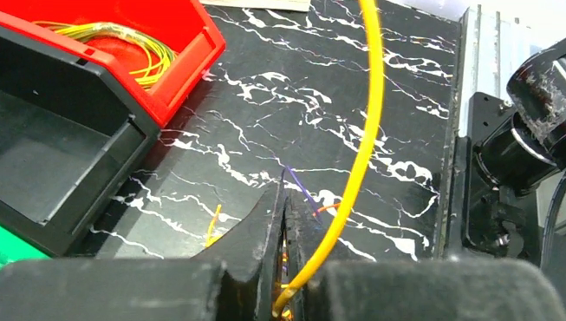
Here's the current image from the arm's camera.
Work out how far the surface at (302, 44) is from the camera's viewpoint. Use a full sentence.
From the lens, the surface at (302, 44) is about 44 centimetres away.
Verify: the surface at (424, 2) has smaller depth from the camera than the surface at (484, 146).
no
The surface at (302, 44) is how far from the surface at (396, 88)? Use a full sentence.
In the real scene, the surface at (396, 88) and the surface at (302, 44) are separated by 12 centimetres, point to point.
Which is closest to the camera between the surface at (479, 167) and the surface at (536, 37)? Use a full sentence.
Of the surface at (479, 167) and the surface at (536, 37), the camera is closer to the surface at (479, 167).
how far the surface at (432, 161) from the surface at (536, 37)
Use a full sentence.
Measured in 3D, the distance from the surface at (432, 161) to the surface at (536, 37) is 32 centimetres.
At what distance from the camera does the surface at (396, 88) appear? Use a full sentence.
Relative to the camera, the surface at (396, 88) sits at a depth of 42 centimetres.
Tell me the distance from the camera to the surface at (432, 161). Use a full sentence.
Along the camera's viewing axis, the surface at (432, 161) is 37 centimetres out.
